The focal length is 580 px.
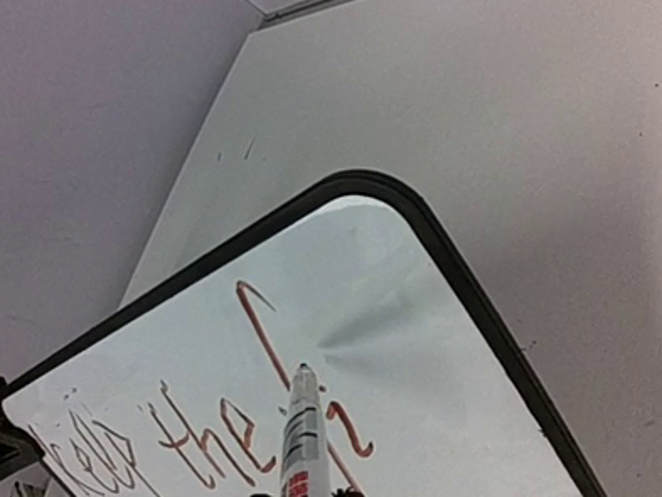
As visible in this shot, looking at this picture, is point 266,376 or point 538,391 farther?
point 266,376

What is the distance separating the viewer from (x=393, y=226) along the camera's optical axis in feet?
0.484

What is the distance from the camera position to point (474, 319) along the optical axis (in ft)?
0.499

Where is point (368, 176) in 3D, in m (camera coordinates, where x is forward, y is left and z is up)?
(0.145, -0.009, 0.018)

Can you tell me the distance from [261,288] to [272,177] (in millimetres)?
398

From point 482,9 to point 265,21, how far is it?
1.431ft

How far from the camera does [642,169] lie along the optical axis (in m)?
0.286

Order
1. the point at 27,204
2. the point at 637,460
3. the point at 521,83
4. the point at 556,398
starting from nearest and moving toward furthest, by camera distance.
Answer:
1. the point at 637,460
2. the point at 556,398
3. the point at 521,83
4. the point at 27,204

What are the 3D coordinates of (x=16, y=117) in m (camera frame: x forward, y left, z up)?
(0.611, 0.376, 0.154)

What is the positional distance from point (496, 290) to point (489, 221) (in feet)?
0.154

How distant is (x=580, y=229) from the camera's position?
0.302 m

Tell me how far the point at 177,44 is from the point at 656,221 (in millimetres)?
646

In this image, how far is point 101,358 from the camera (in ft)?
0.744

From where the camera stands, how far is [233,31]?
0.777 meters

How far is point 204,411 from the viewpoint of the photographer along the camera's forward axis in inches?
8.51

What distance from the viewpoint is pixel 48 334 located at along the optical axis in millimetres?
667

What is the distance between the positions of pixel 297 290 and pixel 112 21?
64.3 cm

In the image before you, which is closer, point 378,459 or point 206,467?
point 378,459

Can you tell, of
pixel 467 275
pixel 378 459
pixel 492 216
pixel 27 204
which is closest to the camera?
pixel 467 275

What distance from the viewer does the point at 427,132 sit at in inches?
16.78

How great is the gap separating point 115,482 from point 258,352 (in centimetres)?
15.8

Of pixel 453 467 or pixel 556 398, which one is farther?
pixel 556 398

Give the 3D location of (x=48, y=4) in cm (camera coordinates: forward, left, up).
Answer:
(61.3, 34.8, 29.9)
